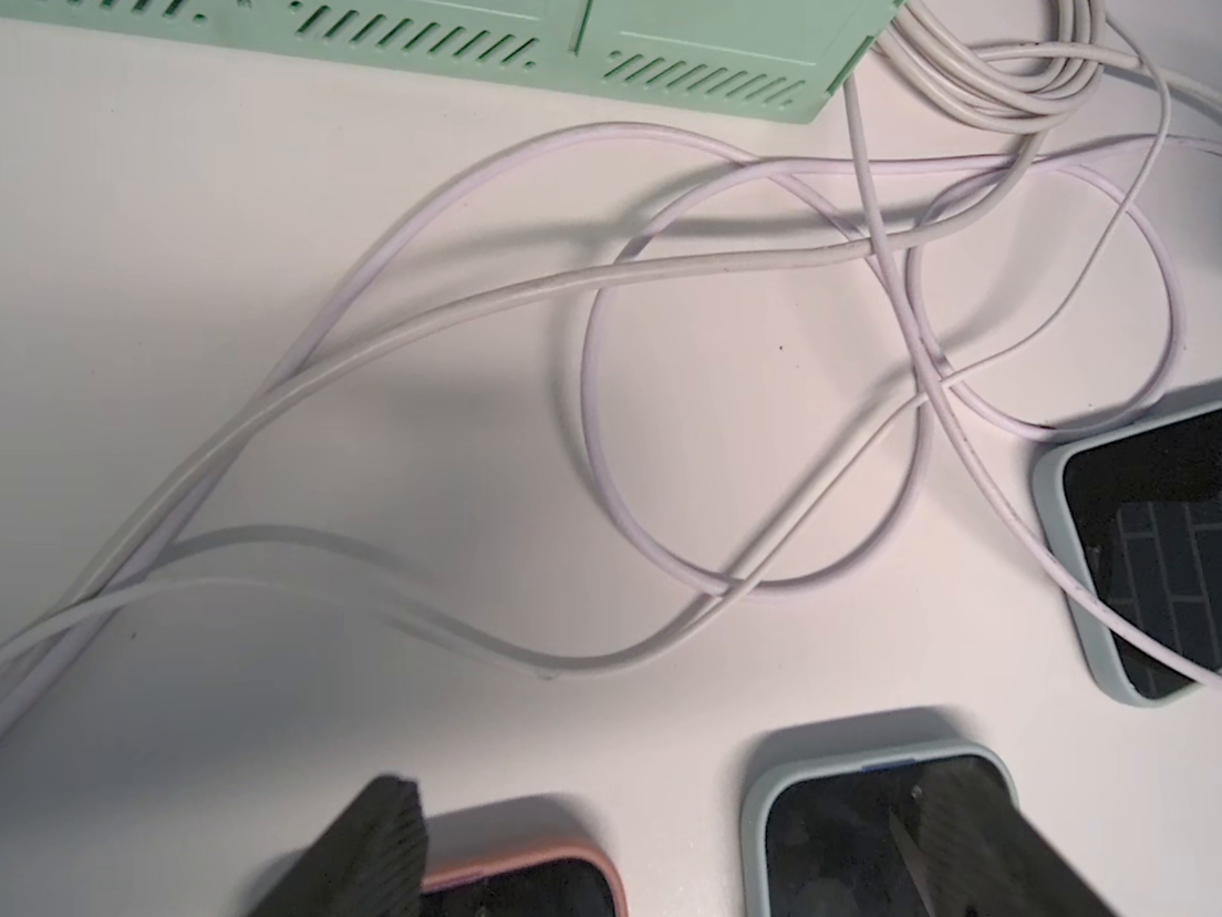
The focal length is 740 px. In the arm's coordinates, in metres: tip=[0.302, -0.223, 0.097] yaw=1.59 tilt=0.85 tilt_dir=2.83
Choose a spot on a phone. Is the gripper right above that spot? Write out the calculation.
Phone: at (1219, 519)
Going straight down, the gripper lands at: (551, 711)
Offset right in the picture ≈ 0.213 m
Offset up in the picture ≈ 0.047 m
Picture right, in the arm's axes = (cos(yaw), sin(yaw)) = (cos(1.59), sin(1.59)) = (-0.019, 1.000)
Picture up, in the arm's axes = (-sin(yaw), cos(yaw)) = (-1.000, -0.019)
Move = offset right × picture right + offset up × picture up = 0.213 × (-0.019, 1.000) + 0.047 × (-1.000, -0.019) = (-0.051, 0.212) m
Target = tip + move = (0.302, -0.223) + (-0.051, 0.212) = (0.251, -0.011) m
Length of the move = √((-0.051)² + 0.212²) = 0.218 m
Lined up (within 0.02 m)? 0.218 ≥ 0.02, so no
